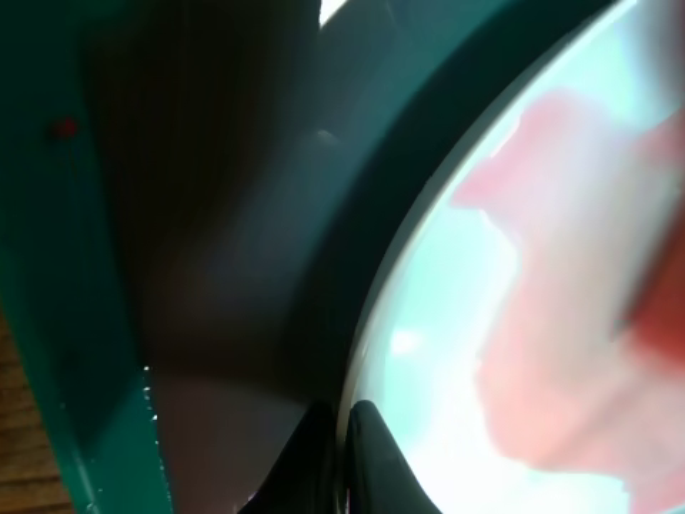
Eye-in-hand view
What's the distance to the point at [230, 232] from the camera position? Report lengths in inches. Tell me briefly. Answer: I'd say 3.3 in.
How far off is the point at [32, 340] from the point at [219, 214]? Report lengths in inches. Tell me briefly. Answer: approx 1.7 in
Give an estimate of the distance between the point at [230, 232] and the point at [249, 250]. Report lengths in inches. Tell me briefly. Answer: About 0.2 in apart.
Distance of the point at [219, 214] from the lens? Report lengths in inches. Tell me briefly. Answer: About 3.2 in from the camera.
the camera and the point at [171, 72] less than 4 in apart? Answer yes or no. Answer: yes
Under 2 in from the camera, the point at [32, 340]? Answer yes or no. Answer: no
